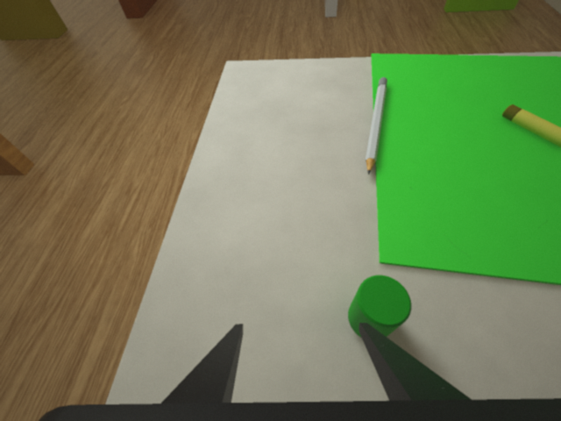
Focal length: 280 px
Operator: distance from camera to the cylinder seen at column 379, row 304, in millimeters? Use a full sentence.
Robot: The distance from the camera to the cylinder seen at column 379, row 304 is 145 millimeters.
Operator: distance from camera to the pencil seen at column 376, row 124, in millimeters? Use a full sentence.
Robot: The distance from the camera to the pencil seen at column 376, row 124 is 268 millimeters.
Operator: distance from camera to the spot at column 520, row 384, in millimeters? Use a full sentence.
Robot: The distance from the camera to the spot at column 520, row 384 is 154 millimeters.
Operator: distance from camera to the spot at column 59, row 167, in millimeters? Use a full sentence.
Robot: The distance from the camera to the spot at column 59, row 167 is 1201 millimeters.
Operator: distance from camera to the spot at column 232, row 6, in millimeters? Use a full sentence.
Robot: The distance from the camera to the spot at column 232, row 6 is 2106 millimeters.
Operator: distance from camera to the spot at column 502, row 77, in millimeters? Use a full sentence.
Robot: The distance from the camera to the spot at column 502, row 77 is 314 millimeters.
